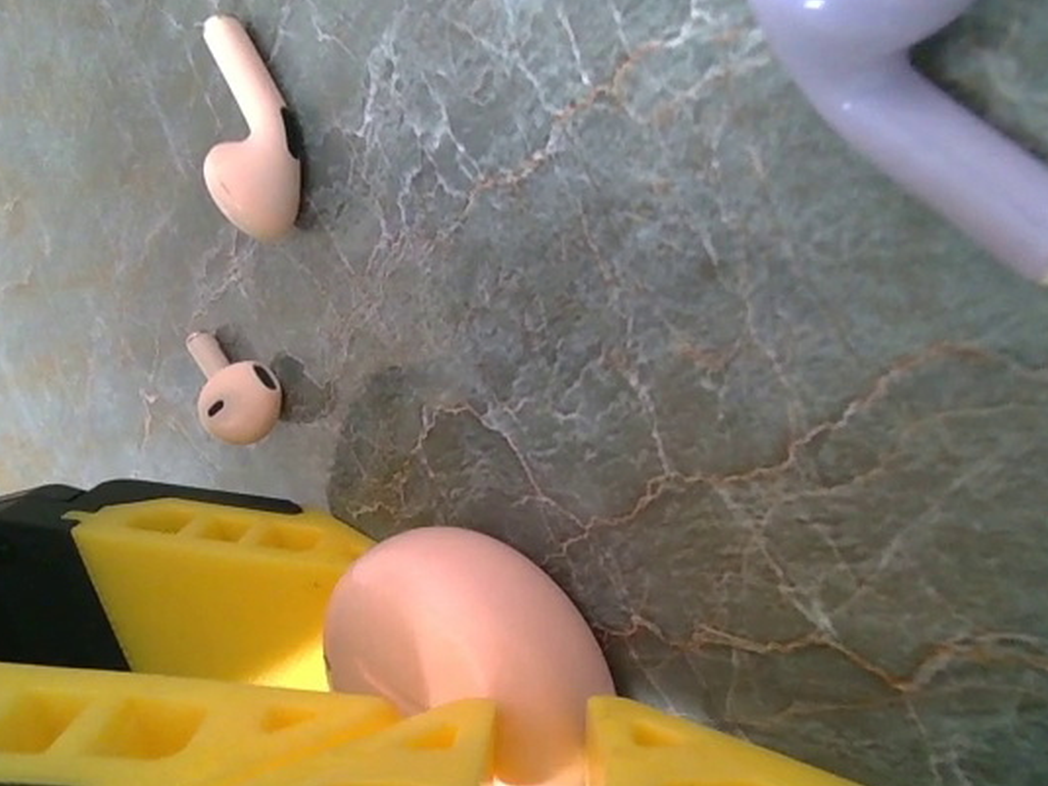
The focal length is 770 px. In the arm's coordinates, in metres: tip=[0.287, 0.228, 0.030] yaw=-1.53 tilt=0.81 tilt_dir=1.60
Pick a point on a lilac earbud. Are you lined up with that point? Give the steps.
Lilac earbud: at (917, 98)
Going straight down, the gripper lands at: (547, 730)
Gap right in the picture ~ 0.027 m
Gap up in the picture ~ 0.071 m
Picture right, in the arm's axes = (cos(yaw), sin(yaw)) = (cos(-1.53), sin(-1.53)) = (0.041, -0.999)
Picture up, in the arm's axes = (-sin(yaw), cos(yaw)) = (0.999, 0.041)
Move = gap right * picture right + gap up * picture up = 0.027 * (0.041, -0.999) + 0.071 * (0.999, 0.041) = (0.072, -0.024) m
New position = tip + move = (0.287, 0.228) + (0.072, -0.024) = (0.359, 0.204) m
Length of the move = sqrt(0.072**2 + (-0.024)**2) = 0.076 m
Lined up (within 0.02 m)? 0.076 >= 0.02, so no
